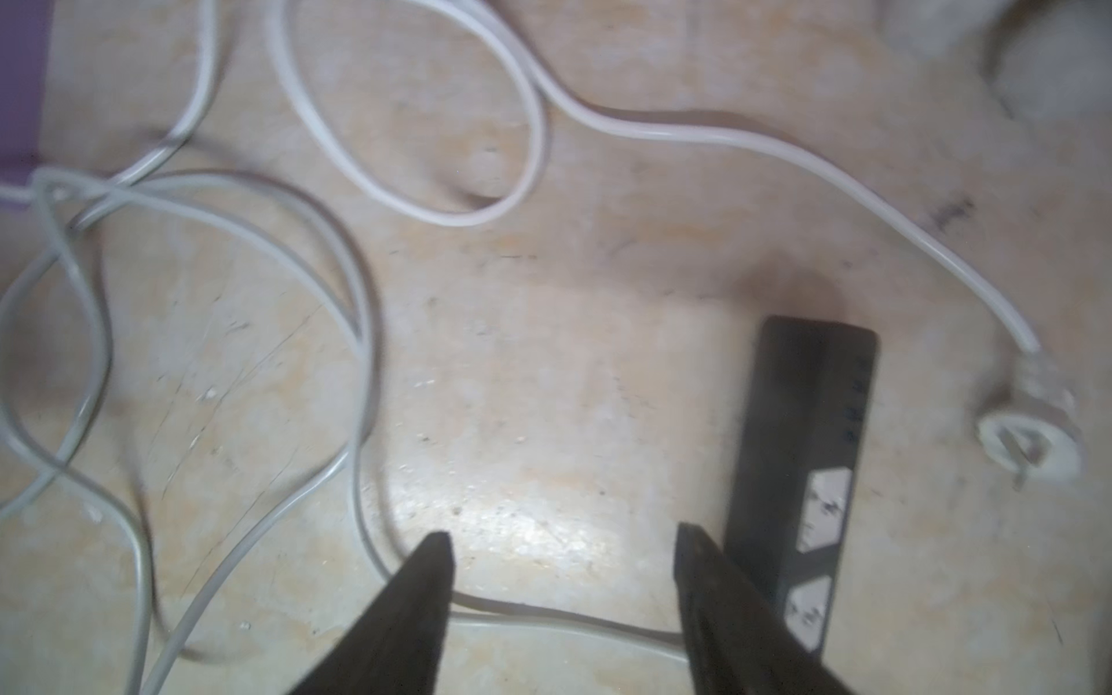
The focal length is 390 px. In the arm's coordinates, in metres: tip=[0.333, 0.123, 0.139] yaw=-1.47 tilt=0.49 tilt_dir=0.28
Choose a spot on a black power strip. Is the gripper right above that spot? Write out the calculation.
Black power strip: pixel (816, 358)
Where the gripper would land: (583, 439)
Gap right in the picture ≈ 0.107 m
Gap up in the picture ≈ 0.046 m
Picture right, in the arm's axes = (cos(yaw), sin(yaw)) = (cos(-1.47), sin(-1.47)) = (0.101, -0.995)
Picture up, in the arm's axes = (-sin(yaw), cos(yaw)) = (0.995, 0.101)
Move = gap right × picture right + gap up × picture up = 0.107 × (0.101, -0.995) + 0.046 × (0.995, 0.101) = (0.057, -0.102) m
Target = tip + move = (0.333, 0.123) + (0.057, -0.102) = (0.390, 0.021) m
Length of the move = √(0.057² + (-0.102)²) = 0.117 m
Lined up (within 0.02 m)? 0.117 ≥ 0.02, so no
